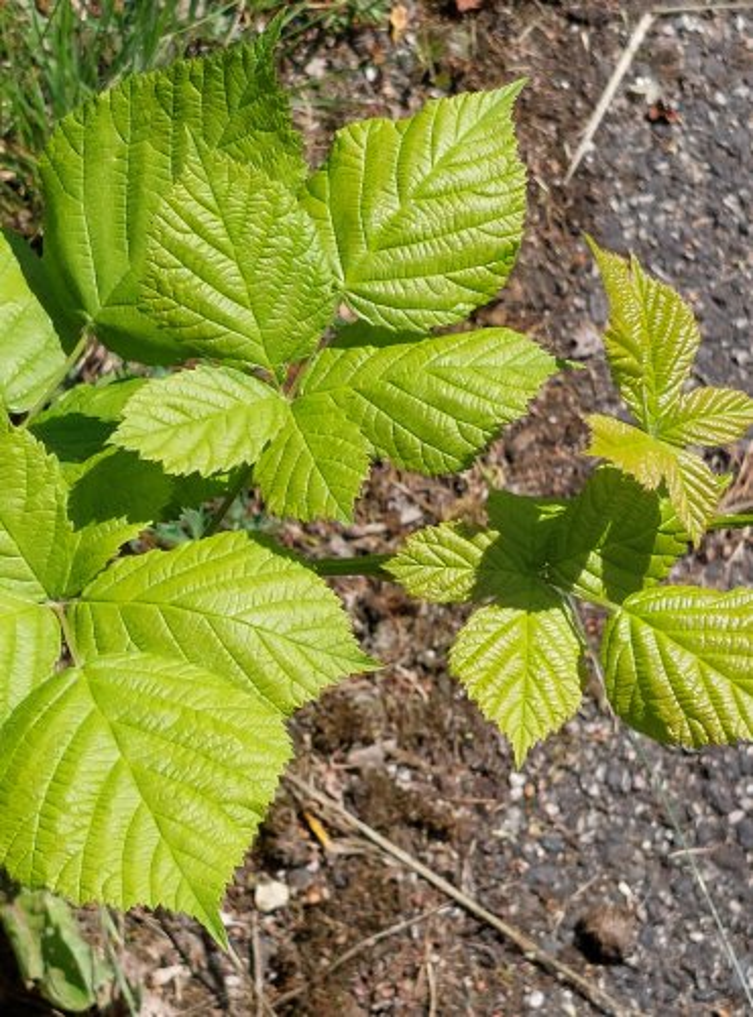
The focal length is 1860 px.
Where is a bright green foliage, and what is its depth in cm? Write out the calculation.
Position in the image: (143, 171)
Edges: (62, 302), (269, 33)
Size in the image = sqrt((269 - 62)^2 + (302 - 33)^2) = 339 px
Real size ≈ 11.4 cm
Depth = focal length * real size / size in the image = 1860 * 11.4 / 339 = 62.5 cm
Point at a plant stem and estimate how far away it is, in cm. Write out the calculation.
Position in the image: (60, 377)
Edges: (25, 426), (88, 332)
Size in the image = sqrt((88 - 25)^2 + (426 - 332)^2) = 113 px
Real size ≈ 3.9 cm
Depth = focal length * real size / size in the image = 1860 * 3.9 / 113 = 64.2 cm
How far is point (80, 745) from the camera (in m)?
0.56
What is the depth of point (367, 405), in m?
0.57
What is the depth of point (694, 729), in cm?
56.2
